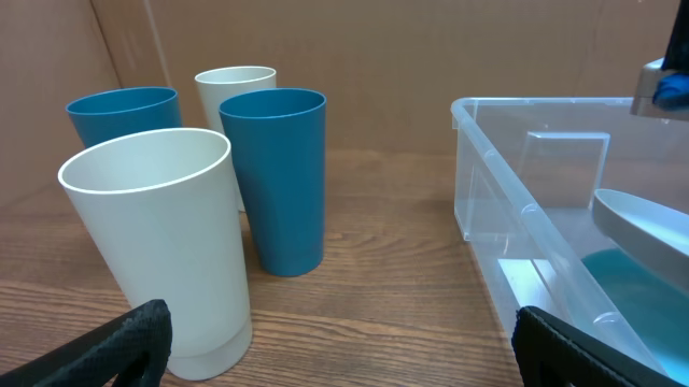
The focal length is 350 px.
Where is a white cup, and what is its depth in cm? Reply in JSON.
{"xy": [173, 216], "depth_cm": 18.1}
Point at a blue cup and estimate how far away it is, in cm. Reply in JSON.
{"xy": [273, 117], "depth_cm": 25.5}
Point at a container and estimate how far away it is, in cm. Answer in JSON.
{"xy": [549, 148], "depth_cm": 38.9}
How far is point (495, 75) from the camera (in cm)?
52.9
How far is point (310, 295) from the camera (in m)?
0.326
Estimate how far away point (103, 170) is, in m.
0.217
